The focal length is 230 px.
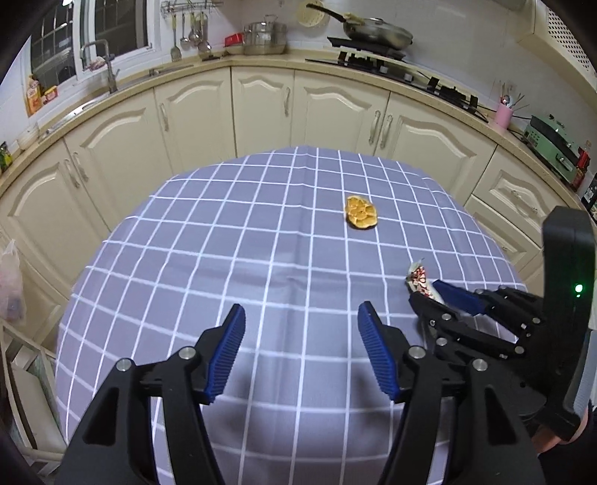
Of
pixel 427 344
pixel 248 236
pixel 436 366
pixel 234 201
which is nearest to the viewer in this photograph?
pixel 436 366

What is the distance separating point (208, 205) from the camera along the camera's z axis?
24.0cm

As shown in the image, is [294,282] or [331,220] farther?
[331,220]

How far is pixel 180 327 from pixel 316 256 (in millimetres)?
132

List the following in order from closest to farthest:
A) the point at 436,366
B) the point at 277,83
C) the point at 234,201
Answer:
the point at 436,366
the point at 234,201
the point at 277,83

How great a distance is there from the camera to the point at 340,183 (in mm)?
279

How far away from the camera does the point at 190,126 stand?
2.944 ft

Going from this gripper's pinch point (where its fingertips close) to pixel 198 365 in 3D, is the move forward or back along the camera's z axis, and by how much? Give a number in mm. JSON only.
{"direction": "back", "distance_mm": 61}

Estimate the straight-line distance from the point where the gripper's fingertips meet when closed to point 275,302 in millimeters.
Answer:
50

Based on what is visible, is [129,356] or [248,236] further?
[248,236]

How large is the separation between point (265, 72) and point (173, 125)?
0.480m

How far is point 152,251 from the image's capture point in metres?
0.196

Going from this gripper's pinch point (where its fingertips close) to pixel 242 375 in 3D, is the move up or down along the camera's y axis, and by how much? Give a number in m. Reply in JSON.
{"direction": "down", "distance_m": 0.053}

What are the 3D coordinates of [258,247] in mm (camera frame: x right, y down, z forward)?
(-39, -1, 209)

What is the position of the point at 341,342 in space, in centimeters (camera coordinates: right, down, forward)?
(3.0, 6.9, 15.9)

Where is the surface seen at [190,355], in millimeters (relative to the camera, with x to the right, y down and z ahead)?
(-40, 39, 70)

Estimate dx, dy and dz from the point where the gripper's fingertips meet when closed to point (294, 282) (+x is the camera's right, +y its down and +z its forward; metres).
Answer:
(-0.005, -0.008, 0.059)

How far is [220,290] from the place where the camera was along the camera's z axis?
7.04 inches

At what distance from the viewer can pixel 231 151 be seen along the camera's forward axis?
122.4cm

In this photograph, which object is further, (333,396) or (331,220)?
(331,220)

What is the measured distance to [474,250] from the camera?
0.226 metres

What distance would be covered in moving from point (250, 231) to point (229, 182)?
90 mm

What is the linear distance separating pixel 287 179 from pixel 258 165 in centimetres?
5.2

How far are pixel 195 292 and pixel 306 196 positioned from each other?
0.158 meters

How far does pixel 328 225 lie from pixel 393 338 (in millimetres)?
160

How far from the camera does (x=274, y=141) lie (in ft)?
3.467

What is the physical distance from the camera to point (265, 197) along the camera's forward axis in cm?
25.3
